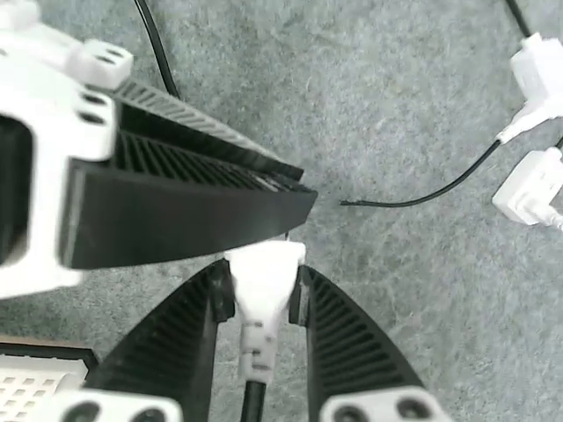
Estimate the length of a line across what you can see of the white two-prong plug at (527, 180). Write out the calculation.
Real size ≈ 5.4 cm
Opposite edges: (527, 154), (527, 224)
Size in pixels = 224 - 154 = 70 px
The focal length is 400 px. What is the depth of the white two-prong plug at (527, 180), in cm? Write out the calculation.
Depth = focal length × real size / size in pixels = 400 × 5.4 / 70 = 30.9 cm
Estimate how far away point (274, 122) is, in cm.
26.8
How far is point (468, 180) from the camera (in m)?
0.299
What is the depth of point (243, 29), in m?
0.257
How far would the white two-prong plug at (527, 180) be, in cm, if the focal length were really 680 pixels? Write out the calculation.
Depth = focal length × real size / size in pixels = 680 × 5.4 / 70 = 52.5 cm
